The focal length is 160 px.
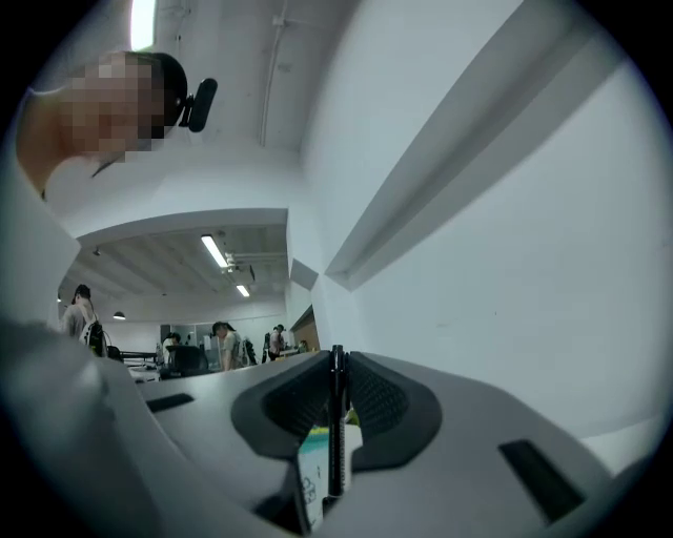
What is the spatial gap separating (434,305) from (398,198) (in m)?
0.392

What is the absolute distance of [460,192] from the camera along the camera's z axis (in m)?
0.361

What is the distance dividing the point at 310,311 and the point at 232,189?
1.745 m

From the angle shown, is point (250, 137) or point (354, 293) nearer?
point (354, 293)

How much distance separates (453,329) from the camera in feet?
1.354

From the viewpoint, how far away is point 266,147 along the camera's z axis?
1.558m

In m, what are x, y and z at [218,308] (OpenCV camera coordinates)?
(-4.873, 1.506, 5.486)

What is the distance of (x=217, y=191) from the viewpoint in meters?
1.146

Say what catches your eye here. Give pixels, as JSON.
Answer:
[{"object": "thin black pen", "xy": [337, 421]}]

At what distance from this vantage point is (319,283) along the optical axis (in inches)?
42.77

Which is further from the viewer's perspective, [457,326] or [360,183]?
[360,183]

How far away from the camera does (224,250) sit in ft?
10.166

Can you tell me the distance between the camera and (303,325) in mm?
3452

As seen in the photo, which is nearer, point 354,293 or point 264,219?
point 354,293

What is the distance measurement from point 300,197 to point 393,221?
96.5 centimetres

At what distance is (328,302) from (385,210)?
0.645m

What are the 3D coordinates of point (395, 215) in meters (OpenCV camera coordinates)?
(0.237, -0.227, 0.609)

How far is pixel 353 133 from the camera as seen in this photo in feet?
1.835
